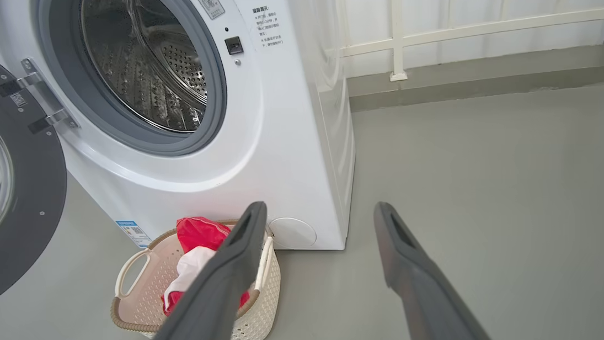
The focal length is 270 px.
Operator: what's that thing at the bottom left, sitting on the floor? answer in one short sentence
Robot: it's a laundry basket with some red and white fabric in it.
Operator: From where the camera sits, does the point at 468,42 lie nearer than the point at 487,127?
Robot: nope
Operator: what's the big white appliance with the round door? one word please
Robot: washer
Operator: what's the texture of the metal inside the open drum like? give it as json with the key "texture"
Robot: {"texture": "perforated with small holes"}
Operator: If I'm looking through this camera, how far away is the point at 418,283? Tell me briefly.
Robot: Somewhere near 0.068m.
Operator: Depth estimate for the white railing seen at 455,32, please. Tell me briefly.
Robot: Around 1.027m.
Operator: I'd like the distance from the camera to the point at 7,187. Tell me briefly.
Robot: 0.433m, roughly.
